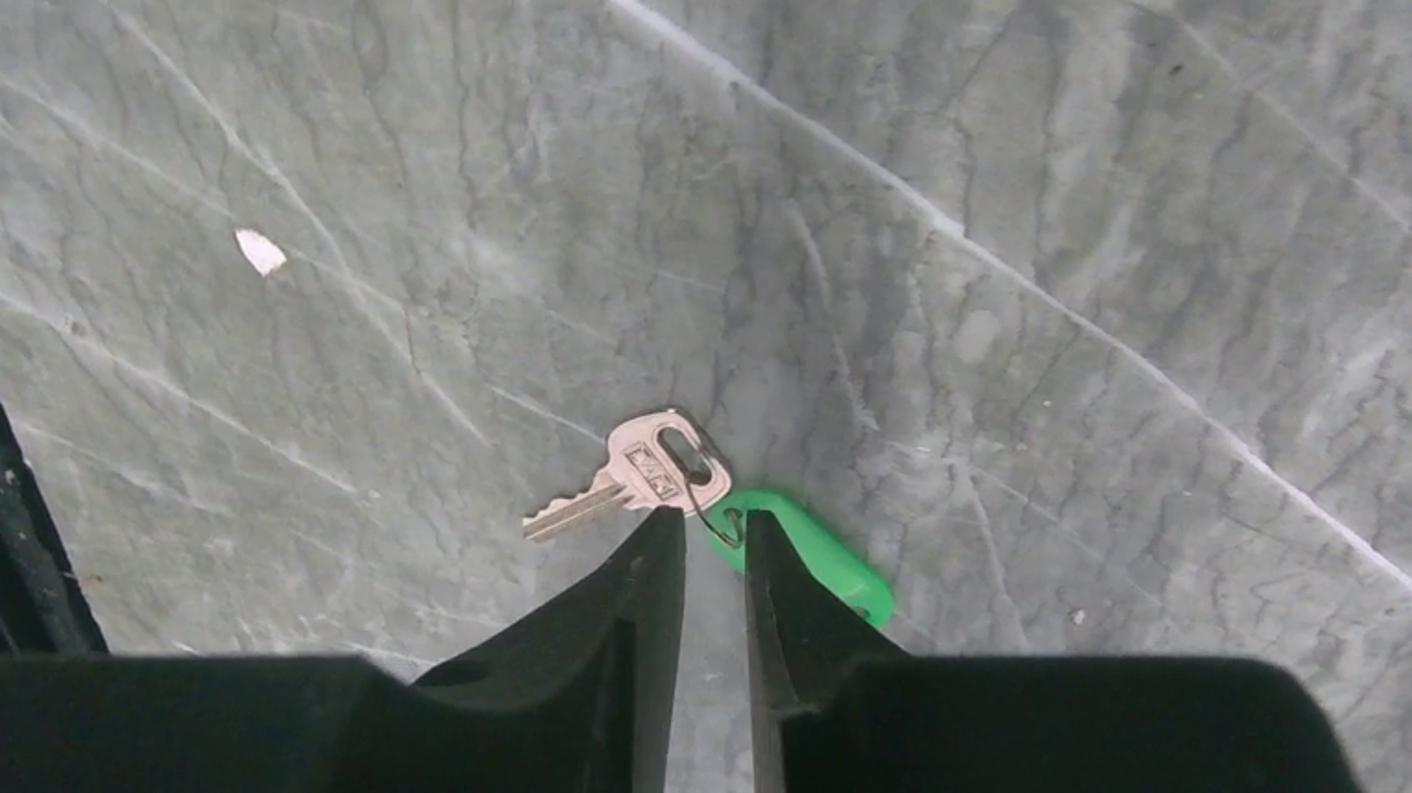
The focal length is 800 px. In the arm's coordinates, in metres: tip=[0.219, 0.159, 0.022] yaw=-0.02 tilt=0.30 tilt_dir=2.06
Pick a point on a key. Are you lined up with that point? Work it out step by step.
Key: at (642, 479)
Going straight down, the gripper lands at: (726, 467)
Error right in the image ≈ -0.018 m
Error up in the image ≈ -0.005 m
Image right, in the arm's axes = (cos(yaw), sin(yaw)) = (cos(-0.02), sin(-0.02)) = (1.000, -0.020)
Image up, in the arm's axes = (-sin(yaw), cos(yaw)) = (0.020, 1.000)
Move = error right × image right + error up × image up = -0.018 × (1.000, -0.020) + (-0.005) × (0.020, 1.000) = (-0.018, -0.005) m
Goal = tip + move = (0.219, 0.159) + (-0.018, -0.005) = (0.201, 0.154) m
Distance to move = √((-0.018)² + (-0.005)²) = 0.019 m
Lined up (within 0.02 m)? 0.019 < 0.02, so yes
